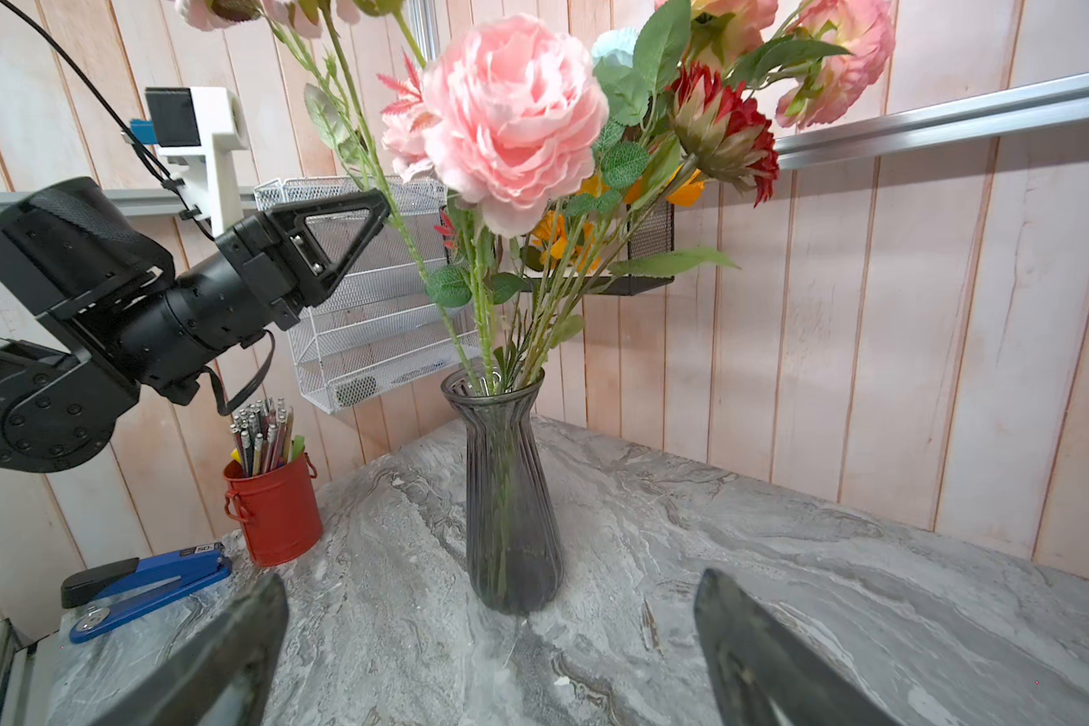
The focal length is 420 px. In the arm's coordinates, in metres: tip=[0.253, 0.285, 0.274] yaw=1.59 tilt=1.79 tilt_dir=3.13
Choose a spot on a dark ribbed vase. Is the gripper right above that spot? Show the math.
Dark ribbed vase: pixel (508, 507)
Going straight down, the gripper lands: below the image
Offset right in the image: about -0.010 m
Offset up in the image: about 0.262 m
Image right, in the arm's axes = (cos(yaw), sin(yaw)) = (cos(1.59), sin(1.59)) = (-0.019, 1.000)
Image up, in the arm's axes = (-sin(yaw), cos(yaw)) = (-1.000, -0.019)
Move = offset right * image right + offset up * image up = -0.010 * (-0.019, 1.000) + 0.262 * (-1.000, -0.019) = (-0.262, -0.015) m
Goal = tip + move = (0.253, 0.285) + (-0.262, -0.015) = (-0.009, 0.270) m
Length of the move = sqrt((-0.262)^2 + (-0.015)^2) = 0.262 m
Lined up (within 0.02 m)? 0.262 >= 0.02, so no
